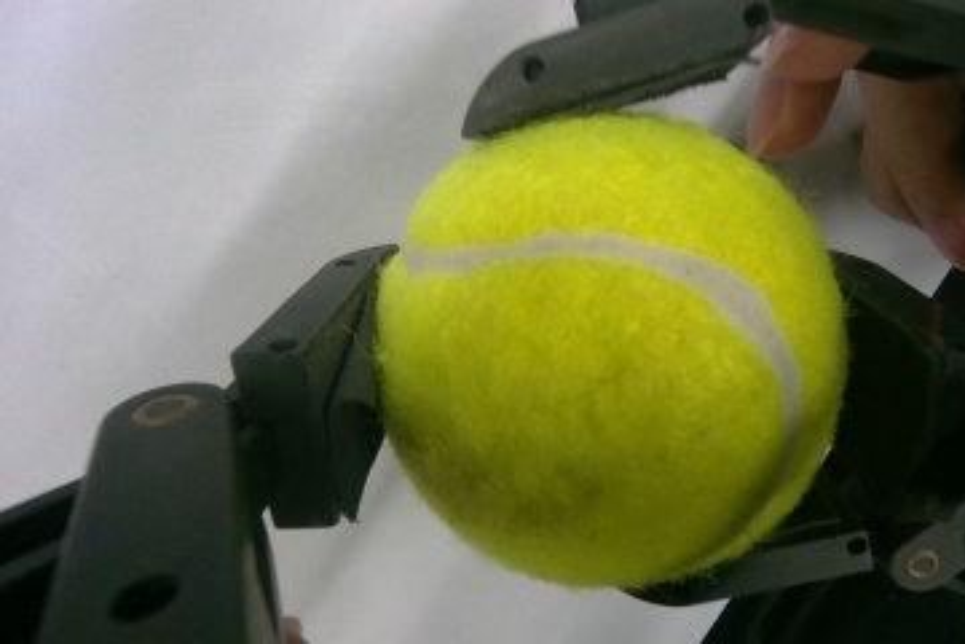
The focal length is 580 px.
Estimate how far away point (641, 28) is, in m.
0.08
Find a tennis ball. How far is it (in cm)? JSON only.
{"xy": [609, 344], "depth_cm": 5.4}
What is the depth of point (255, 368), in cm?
6.5
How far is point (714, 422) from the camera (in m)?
0.06
